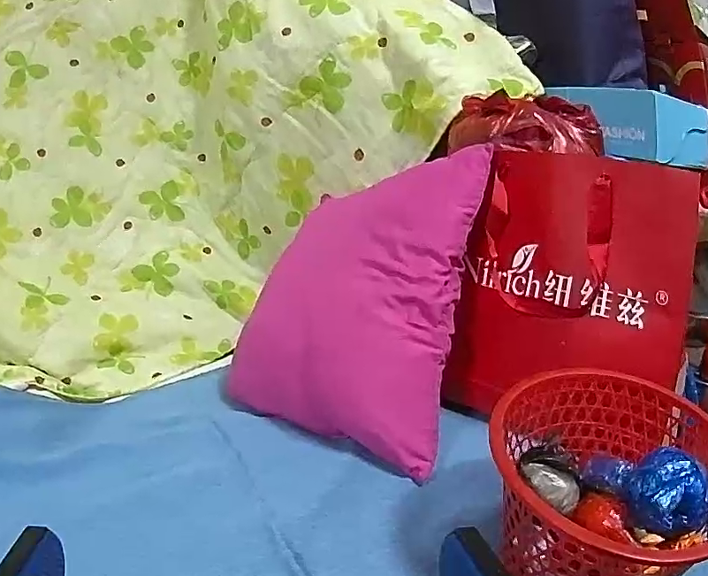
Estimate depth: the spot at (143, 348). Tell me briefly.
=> Depth: 1020 mm.
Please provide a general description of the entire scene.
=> A pink pillow stands upright on a blue cloth, leaning near a red shopping bag with white lettering. A pale green fabric with a clover pattern is draped behind it, and a red plastic basket holding crumpled, colourful items sits at the lower right. Two dark gripper tips are visible along the bottom edge.
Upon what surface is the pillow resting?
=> A blue cloth
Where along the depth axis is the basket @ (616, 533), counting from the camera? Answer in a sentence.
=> The basket @ (616, 533) sits about 333 mm away.
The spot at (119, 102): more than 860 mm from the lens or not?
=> Yes
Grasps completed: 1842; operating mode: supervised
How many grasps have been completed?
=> A total of 1842 grasps have been completed.
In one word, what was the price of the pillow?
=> Unknown
